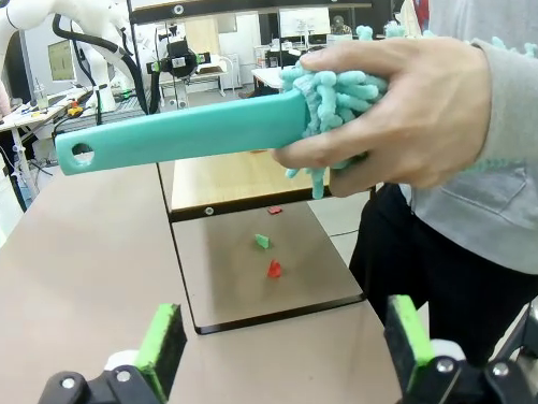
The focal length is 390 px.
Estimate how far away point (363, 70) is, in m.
0.21
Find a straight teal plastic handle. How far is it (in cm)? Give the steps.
Position in the image: (261, 123)
Edge pixels: (178, 111), (186, 157)
Size in pixels = √((186 − 178)² + (157 − 111)²) = 47 px
Actual size ≈ 2.7 cm
Depth = focal length × actual size ÷ size in pixels = 390 × 2.7 ÷ 47 = 22.4 cm
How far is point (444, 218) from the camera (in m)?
0.56
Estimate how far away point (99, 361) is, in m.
0.39
